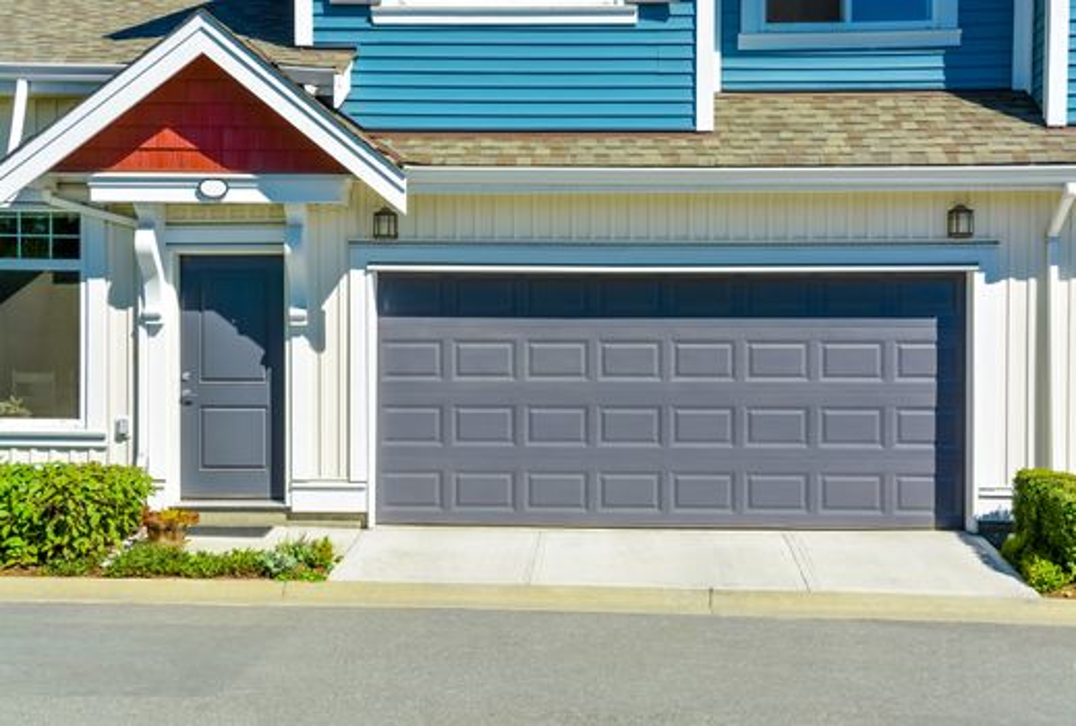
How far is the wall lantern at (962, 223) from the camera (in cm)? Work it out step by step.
Edges: (960, 203), (960, 238)
Physical span ≈ 29.8 cm
Apparent span = 238 - 203 = 35 px
Focal length ≈ 1180 px
Depth = focal length · physical span / apparent span = 1180 · 29.8 / 35 = 1004.7 cm
